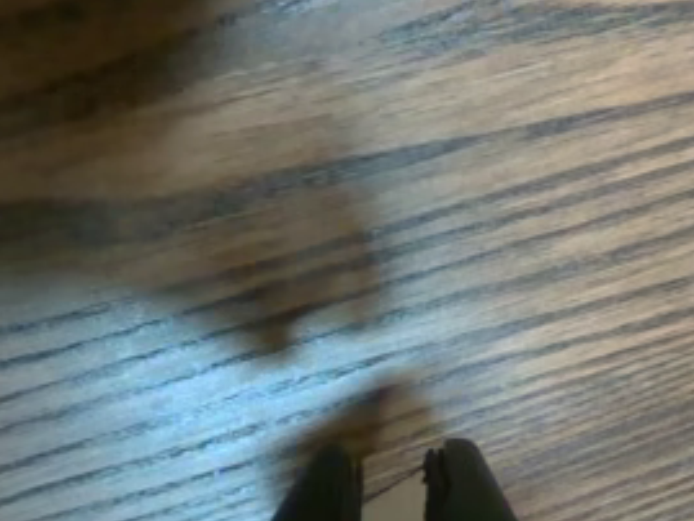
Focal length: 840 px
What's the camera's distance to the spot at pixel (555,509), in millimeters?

140mm

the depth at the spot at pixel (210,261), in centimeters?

9.6cm

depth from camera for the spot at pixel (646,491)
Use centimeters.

14.4cm

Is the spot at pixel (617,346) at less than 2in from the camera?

no

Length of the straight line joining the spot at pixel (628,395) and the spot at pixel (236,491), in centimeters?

6.0cm

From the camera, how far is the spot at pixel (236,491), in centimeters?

11.8cm

